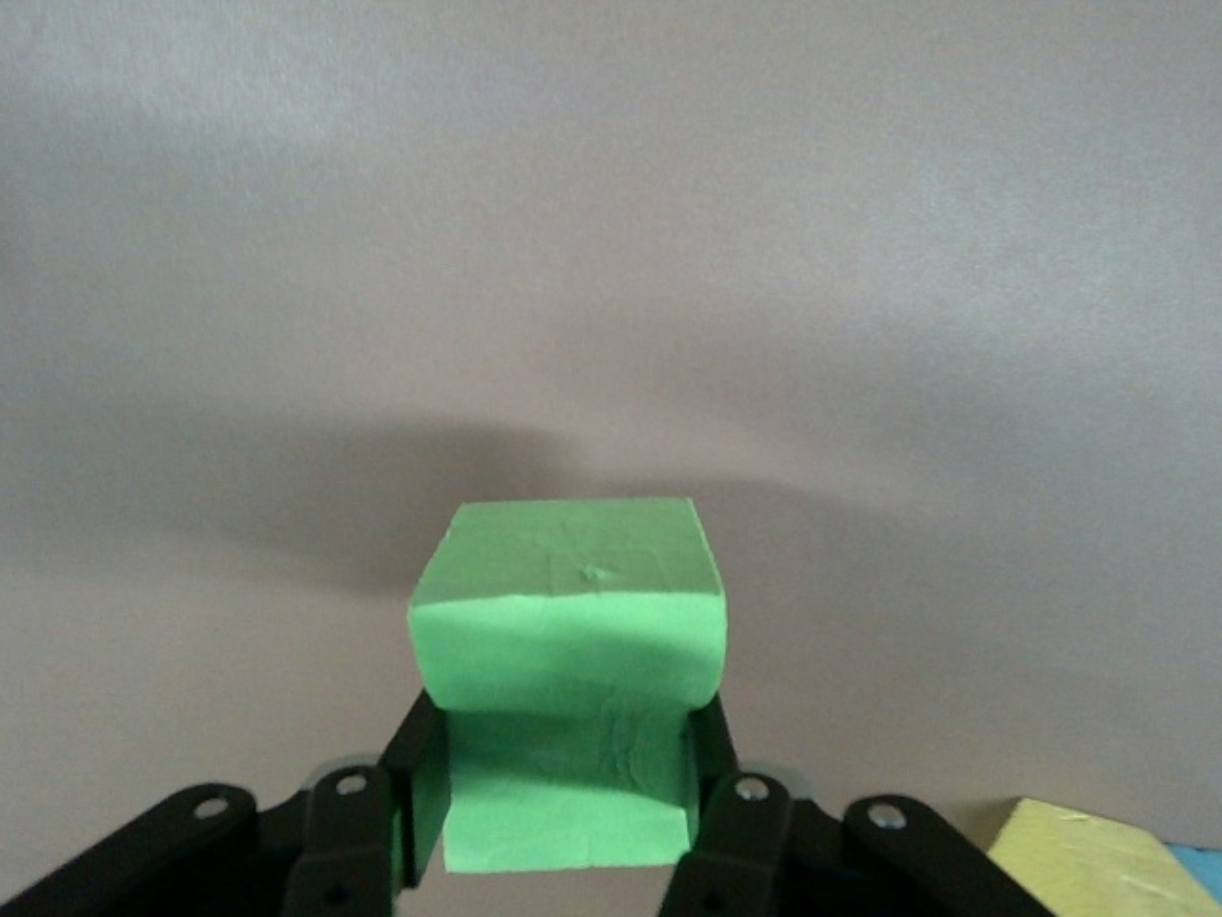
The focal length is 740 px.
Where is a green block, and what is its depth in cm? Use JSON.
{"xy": [566, 619], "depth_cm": 13.2}
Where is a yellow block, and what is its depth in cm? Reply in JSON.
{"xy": [1089, 864], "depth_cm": 28.9}
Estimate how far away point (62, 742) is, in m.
0.283
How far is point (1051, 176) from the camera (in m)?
0.235
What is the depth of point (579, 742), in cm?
13.9
